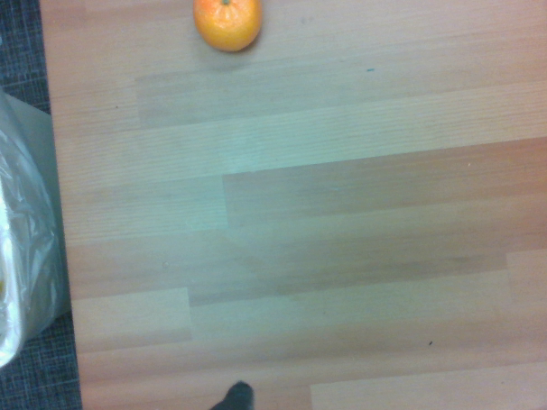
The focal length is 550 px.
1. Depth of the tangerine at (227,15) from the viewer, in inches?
15.4 inches.
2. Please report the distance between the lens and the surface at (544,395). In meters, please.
0.412 meters.
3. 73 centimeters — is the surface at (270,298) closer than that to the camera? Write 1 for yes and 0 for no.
1
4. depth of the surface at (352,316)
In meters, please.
0.416 meters.
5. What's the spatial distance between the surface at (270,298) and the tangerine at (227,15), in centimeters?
21.1 centimeters.
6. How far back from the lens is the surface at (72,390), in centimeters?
109.9 centimeters.
